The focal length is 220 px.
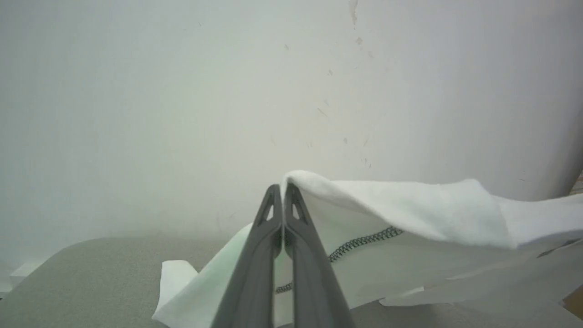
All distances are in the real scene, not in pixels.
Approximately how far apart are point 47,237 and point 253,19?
30.20 inches

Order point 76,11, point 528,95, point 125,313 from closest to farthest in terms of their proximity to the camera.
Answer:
point 125,313 → point 76,11 → point 528,95

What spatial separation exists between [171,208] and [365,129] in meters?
0.573

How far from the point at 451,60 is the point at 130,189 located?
926mm

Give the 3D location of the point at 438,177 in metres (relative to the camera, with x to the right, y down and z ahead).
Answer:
(0.499, 0.059, 0.736)

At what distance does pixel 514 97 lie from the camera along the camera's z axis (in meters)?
0.684

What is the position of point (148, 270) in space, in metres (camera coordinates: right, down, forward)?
(-0.235, 0.185, 0.367)

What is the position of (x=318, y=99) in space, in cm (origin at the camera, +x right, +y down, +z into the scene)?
(7.4, -15.4, 57.7)

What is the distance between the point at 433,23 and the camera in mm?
562

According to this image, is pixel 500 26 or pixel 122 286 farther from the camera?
pixel 500 26

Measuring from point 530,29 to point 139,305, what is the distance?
113.7cm

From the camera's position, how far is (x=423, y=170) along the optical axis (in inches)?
28.09

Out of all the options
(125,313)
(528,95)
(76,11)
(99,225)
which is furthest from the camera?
(528,95)

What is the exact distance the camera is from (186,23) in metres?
0.474

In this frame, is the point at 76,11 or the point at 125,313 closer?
the point at 125,313

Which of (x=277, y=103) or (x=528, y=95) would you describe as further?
(x=528, y=95)

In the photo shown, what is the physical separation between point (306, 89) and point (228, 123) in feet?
0.696

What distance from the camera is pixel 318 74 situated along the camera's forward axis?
558 millimetres

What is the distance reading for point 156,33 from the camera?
470mm

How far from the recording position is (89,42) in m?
0.450

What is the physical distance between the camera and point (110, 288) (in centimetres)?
32.2

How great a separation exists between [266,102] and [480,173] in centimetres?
78.8

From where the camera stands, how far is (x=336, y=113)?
0.597 metres
